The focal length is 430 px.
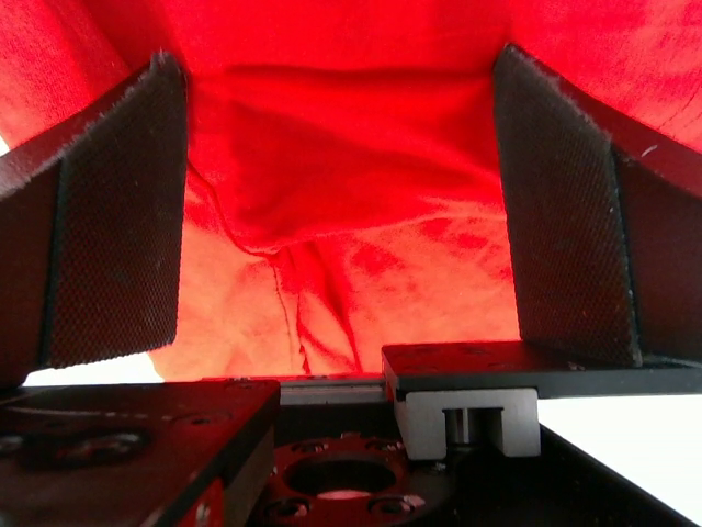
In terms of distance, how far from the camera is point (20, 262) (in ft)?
0.248

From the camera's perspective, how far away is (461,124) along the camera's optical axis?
0.146 m

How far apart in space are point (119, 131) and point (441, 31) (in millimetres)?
97

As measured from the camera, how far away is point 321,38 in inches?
5.13

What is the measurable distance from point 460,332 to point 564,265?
0.268 feet

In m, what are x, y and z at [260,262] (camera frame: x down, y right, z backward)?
(0.007, -0.038, -0.174)

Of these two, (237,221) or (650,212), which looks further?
(237,221)

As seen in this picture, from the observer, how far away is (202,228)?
0.520 ft

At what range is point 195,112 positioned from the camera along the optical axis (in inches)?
5.57

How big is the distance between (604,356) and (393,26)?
10.7 cm

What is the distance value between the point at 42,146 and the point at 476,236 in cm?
14.1

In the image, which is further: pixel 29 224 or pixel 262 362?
pixel 262 362

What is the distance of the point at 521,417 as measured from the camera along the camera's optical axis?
75 millimetres

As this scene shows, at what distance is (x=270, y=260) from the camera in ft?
0.573

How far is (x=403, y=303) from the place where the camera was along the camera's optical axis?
18.4 centimetres

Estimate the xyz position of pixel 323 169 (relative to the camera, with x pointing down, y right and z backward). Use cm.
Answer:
(-2.7, -1.1, -15.3)

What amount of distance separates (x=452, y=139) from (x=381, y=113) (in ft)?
0.087

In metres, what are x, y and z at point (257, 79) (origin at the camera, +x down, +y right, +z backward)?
(-0.054, -0.032, -0.140)

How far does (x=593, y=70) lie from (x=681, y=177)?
0.078 m

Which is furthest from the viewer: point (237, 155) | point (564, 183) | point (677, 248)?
point (237, 155)

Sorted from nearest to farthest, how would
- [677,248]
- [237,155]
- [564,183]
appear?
[677,248]
[564,183]
[237,155]

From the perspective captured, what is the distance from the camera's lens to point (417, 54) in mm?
135

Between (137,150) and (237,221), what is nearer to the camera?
(137,150)
